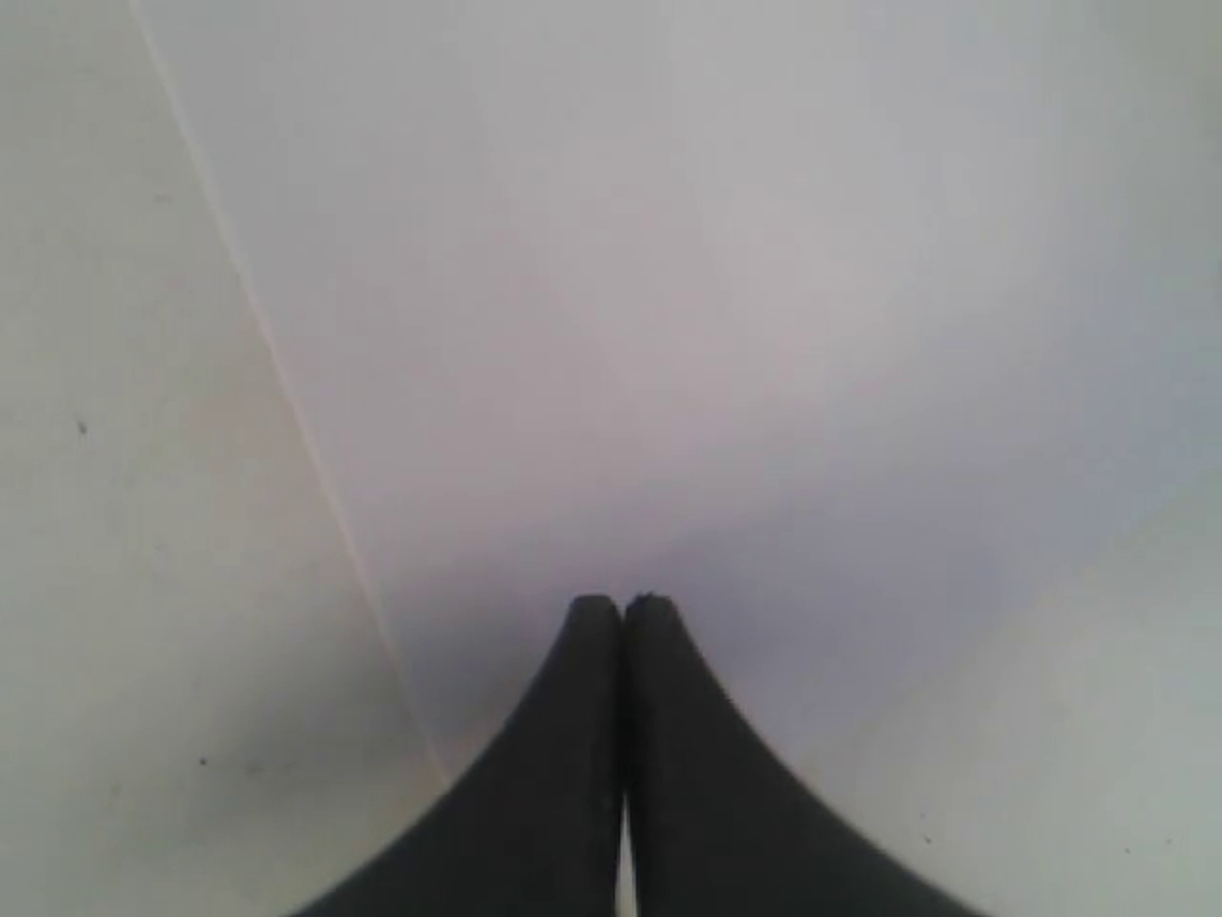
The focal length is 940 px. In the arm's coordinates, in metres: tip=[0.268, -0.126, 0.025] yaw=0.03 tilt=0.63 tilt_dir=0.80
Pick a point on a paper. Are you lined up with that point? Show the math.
Paper: pixel (764, 287)
Going straight down, the gripper lands at: (582, 652)
Error right in the image: about 0.032 m
Error up in the image: about 0.054 m
Image right, in the arm's axes = (cos(yaw), sin(yaw)) = (cos(0.03), sin(0.03)) = (1.000, 0.030)
Image up, in the arm's axes = (-sin(yaw), cos(yaw)) = (-0.030, 1.000)
Move = error right * image right + error up * image up = 0.032 * (1.000, 0.030) + 0.054 * (-0.030, 1.000) = (0.030, 0.055) m
Target = tip + move = (0.268, -0.126) + (0.030, 0.055) = (0.298, -0.071) m
Length of the move = sqrt(0.030^2 + 0.055^2) = 0.063 m
Lined up (within 0.02 m)? 0.063 >= 0.02, so no
